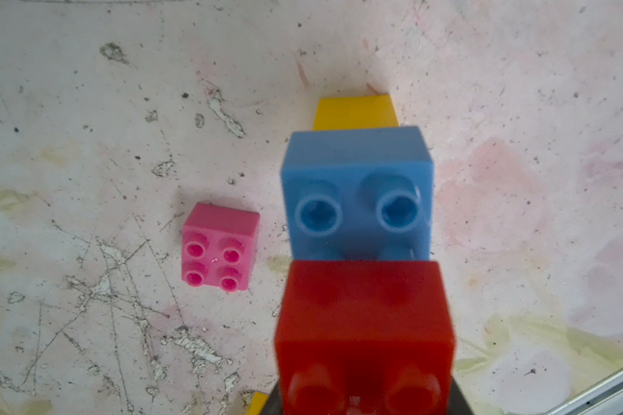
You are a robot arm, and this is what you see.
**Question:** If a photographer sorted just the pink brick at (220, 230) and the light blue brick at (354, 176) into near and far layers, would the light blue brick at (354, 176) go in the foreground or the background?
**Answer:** the foreground

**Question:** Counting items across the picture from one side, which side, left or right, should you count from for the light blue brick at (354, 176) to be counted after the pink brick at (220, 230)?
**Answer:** left

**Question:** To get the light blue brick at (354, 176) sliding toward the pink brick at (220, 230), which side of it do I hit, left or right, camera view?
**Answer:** right

